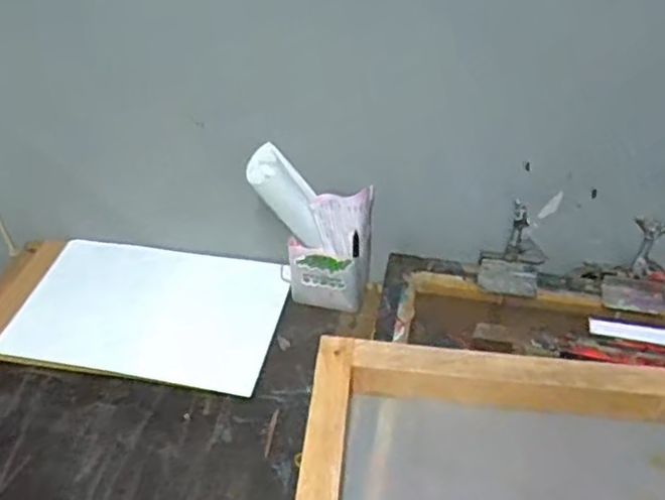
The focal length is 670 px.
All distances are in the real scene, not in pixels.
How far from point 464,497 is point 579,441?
111 millimetres

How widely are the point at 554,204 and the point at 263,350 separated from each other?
15.33 inches

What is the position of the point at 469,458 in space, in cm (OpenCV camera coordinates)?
(11.0, 16.8, 54.5)

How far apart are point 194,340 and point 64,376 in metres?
0.155

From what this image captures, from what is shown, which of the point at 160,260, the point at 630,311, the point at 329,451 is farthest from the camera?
the point at 160,260

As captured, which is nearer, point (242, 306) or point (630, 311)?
point (630, 311)

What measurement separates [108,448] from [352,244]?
35.5 cm

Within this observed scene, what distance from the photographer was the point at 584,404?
559 mm

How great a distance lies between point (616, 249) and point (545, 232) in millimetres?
83

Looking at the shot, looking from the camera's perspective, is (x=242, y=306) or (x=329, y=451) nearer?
(x=329, y=451)

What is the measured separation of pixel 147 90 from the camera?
2.722ft

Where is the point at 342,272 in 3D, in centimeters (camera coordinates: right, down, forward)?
(1.2, 2.8, 82.8)

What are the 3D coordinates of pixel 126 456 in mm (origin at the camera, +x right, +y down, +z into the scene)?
(-219, 219, 715)

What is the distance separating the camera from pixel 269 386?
792 mm

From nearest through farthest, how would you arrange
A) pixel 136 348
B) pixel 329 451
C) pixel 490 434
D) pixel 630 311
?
pixel 329 451
pixel 490 434
pixel 630 311
pixel 136 348

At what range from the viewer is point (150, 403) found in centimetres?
76.8

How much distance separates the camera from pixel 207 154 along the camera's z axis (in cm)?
85.0

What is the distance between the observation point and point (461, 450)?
54.9 centimetres

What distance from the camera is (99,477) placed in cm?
69.5

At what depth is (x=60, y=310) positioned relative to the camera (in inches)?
34.17

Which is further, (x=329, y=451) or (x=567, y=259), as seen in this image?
(x=567, y=259)

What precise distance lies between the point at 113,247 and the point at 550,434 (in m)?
0.663

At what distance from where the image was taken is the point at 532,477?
53.3 cm
